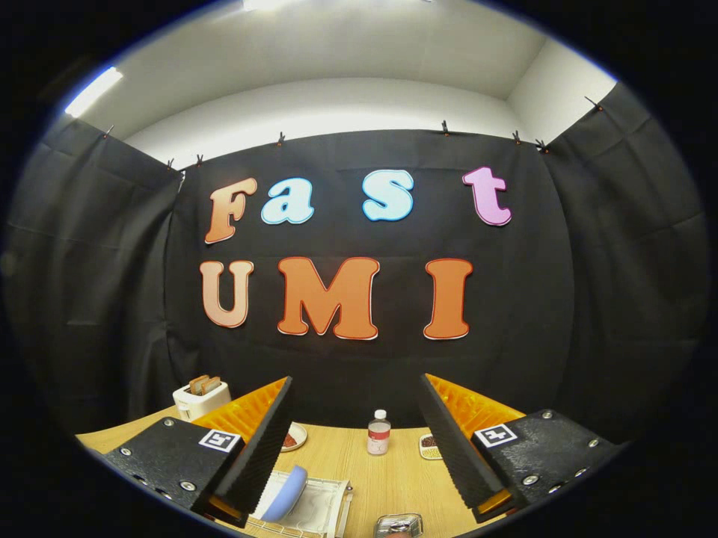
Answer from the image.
The camera is separated from the small plastic bottle at column 378, row 433 by 46 cm.
The camera is separated from the small tray at column 429, row 446 by 48 cm.
Comparing the wooden table at column 347, row 456 and the small dish at column 297, row 435, the smaller distance from the camera belongs to the wooden table.
From the lens, point column 376, row 202 is about 80 cm away.
The camera is separated from the white toaster at column 201, row 400 by 49 cm.
From the lens, point column 449, row 275 is about 72 cm away.
